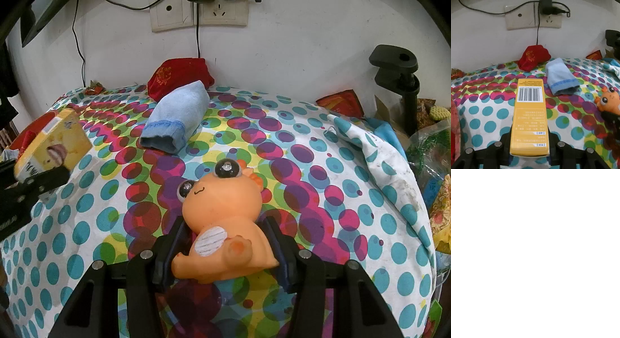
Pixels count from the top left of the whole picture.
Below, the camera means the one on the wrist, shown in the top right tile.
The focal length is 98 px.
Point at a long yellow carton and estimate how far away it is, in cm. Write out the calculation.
Pixel: (530, 110)
Endpoints: (512, 118), (546, 117)
Span in pixels = sqrt((546 - 512)**2 + (118 - 117)**2) = 34 px
Real span ~ 2.9 cm
Distance from the camera = focal length * real span / span in pixels = 98 * 2.9 / 34 = 8.4 cm
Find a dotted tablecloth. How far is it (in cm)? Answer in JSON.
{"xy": [492, 116], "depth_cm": 17.5}
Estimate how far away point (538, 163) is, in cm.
11.7
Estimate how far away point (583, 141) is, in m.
0.132
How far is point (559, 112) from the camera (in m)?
0.175
